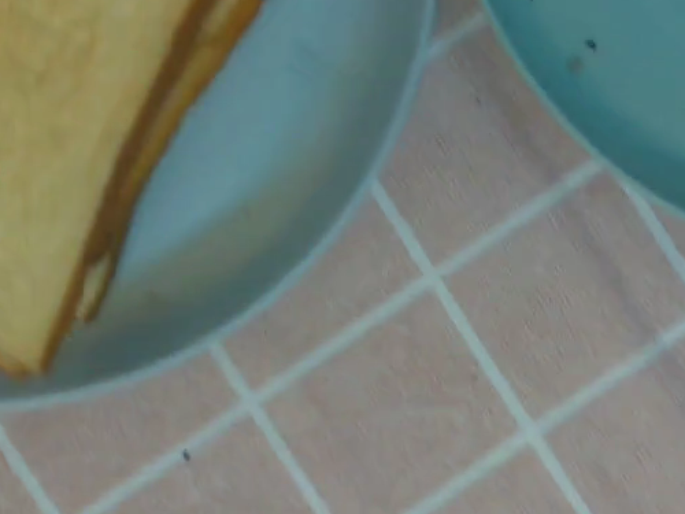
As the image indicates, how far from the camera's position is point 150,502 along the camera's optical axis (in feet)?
0.910

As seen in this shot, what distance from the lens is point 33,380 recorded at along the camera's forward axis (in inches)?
9.82

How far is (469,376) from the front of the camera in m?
0.290

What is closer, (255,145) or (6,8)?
(6,8)

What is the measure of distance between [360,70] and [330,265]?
4.5 centimetres

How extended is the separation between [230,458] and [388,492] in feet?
0.123

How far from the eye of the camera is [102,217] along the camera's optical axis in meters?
0.221

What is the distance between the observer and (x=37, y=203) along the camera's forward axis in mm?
215

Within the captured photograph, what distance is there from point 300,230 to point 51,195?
0.225ft

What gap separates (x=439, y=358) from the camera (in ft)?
0.949

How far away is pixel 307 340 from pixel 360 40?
0.070m

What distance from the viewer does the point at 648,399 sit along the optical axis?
0.294 metres

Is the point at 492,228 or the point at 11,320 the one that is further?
the point at 492,228

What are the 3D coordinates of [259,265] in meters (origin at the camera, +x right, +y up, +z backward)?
(-0.018, -0.002, -0.269)

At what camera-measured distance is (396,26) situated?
0.927ft

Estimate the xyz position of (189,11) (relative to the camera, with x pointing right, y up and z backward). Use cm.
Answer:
(-2.7, 4.4, -22.3)

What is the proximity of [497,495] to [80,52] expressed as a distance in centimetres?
14.1

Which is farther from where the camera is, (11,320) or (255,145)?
(255,145)

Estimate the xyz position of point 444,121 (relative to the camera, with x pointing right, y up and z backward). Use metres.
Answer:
(0.024, 0.032, -0.295)

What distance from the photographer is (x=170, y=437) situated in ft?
0.918

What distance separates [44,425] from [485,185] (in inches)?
4.59
